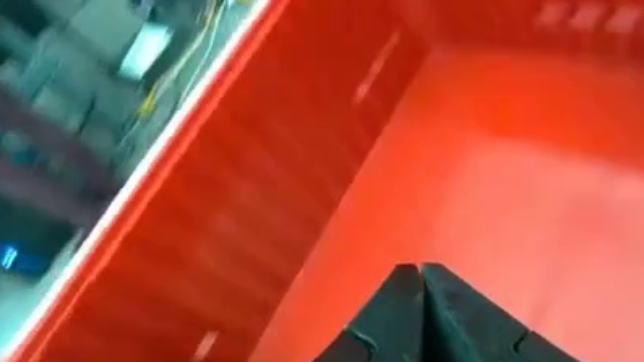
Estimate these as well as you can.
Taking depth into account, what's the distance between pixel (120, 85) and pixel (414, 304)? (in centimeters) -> 314.8 cm
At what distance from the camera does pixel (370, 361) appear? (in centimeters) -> 6.4 cm
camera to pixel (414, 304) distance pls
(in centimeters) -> 8.5 cm
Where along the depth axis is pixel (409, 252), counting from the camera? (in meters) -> 0.482 m
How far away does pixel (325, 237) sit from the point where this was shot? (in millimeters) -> 537 mm
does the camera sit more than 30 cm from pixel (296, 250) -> yes
